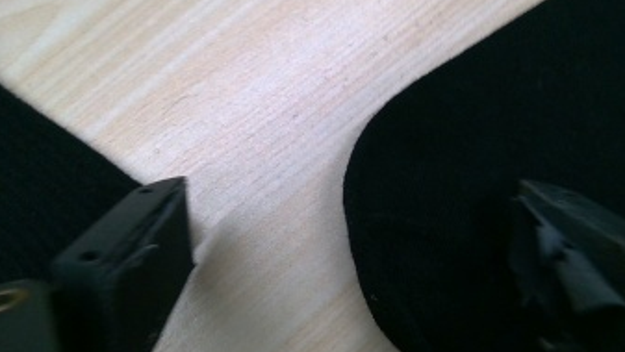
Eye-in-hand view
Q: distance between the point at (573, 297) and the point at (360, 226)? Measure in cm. approximately 4.3 centimeters
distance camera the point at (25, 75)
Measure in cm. approximately 12.8 centimeters
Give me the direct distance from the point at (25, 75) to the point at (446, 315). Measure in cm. approximately 14.2 centimeters
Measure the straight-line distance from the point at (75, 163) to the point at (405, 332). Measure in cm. approximately 9.9 centimeters
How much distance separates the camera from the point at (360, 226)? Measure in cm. approximately 9.2 centimeters
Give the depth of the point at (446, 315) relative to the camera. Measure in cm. approximately 8.6 centimeters
